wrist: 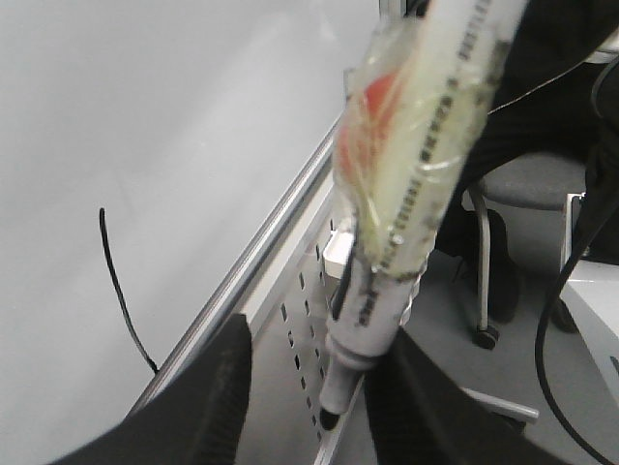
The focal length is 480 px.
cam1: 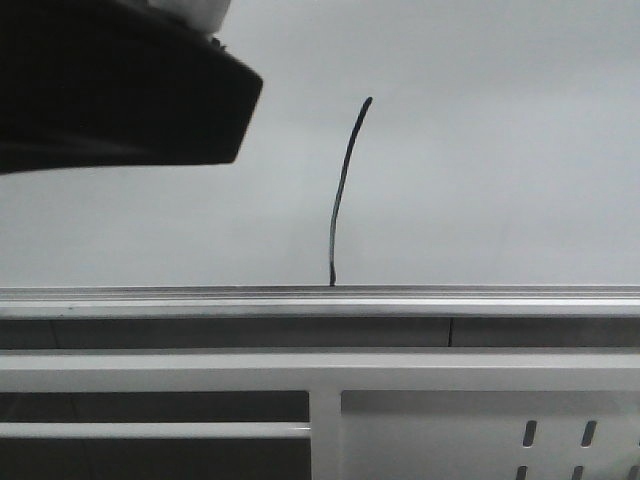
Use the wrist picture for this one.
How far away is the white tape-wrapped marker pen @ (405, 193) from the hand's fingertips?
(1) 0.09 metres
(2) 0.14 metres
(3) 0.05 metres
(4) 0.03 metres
(3)
